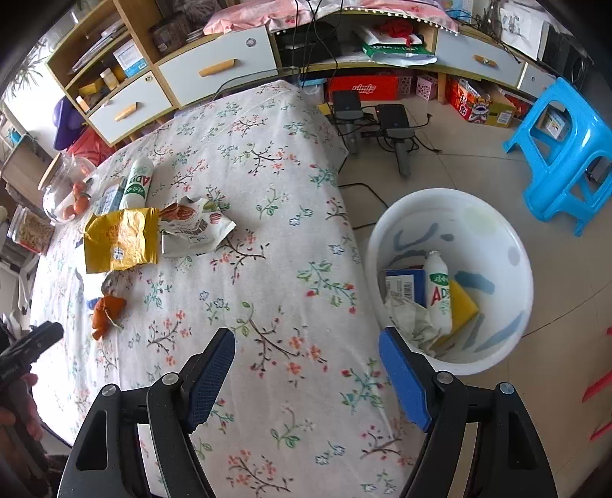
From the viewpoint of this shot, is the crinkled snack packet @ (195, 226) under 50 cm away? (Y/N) Y
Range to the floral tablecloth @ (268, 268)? roughly 19.6 cm
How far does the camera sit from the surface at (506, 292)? roughly 19.7 cm
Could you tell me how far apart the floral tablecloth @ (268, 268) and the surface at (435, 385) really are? roughly 15.7 cm
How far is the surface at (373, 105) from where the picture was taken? roughly 71.9 cm
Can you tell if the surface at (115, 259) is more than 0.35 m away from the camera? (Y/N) N
